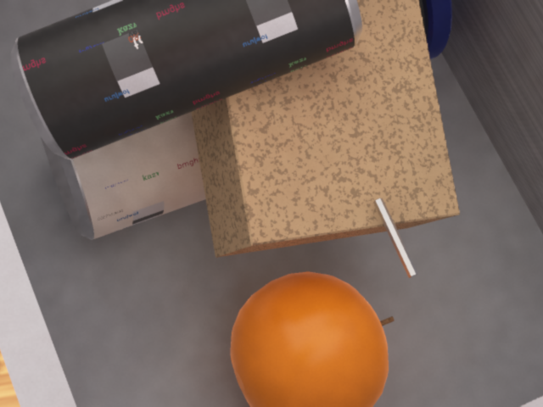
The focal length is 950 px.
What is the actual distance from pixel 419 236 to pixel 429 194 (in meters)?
0.106

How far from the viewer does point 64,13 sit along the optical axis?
0.542 meters

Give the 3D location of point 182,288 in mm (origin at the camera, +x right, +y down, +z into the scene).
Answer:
(-46, 44, 492)

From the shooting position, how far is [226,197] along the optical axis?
1.329 ft

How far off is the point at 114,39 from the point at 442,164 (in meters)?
0.155

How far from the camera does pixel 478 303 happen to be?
0.512m

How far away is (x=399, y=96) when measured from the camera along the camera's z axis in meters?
0.421

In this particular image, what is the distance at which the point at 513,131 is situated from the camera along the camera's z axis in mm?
526

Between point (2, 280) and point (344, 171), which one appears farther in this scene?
point (344, 171)

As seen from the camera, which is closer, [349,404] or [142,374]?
[349,404]

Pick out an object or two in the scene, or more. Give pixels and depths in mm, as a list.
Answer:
- can (165, 61): 363 mm

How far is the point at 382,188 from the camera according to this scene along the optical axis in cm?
41.1

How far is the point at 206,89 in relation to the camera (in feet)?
1.228

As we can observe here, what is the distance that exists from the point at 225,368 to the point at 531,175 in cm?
19.8

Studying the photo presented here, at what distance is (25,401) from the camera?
249 mm

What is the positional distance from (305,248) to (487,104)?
0.135 m

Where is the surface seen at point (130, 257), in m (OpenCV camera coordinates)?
(-0.073, 0.028, 0.494)

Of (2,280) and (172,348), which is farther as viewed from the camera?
(172,348)
